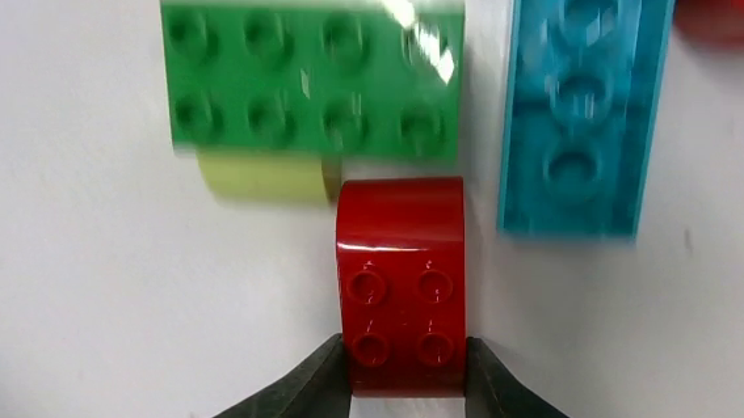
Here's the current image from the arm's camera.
One person says the long green lego at <332, 79> is left of the teal-blue lego at <589, 29> in the camera view; another says right. Which word did the correct person use: left or right? left
Tracing a straight line with your finger from the long green lego at <332, 79> toward the teal-blue lego at <589, 29>, do you move left or right? right
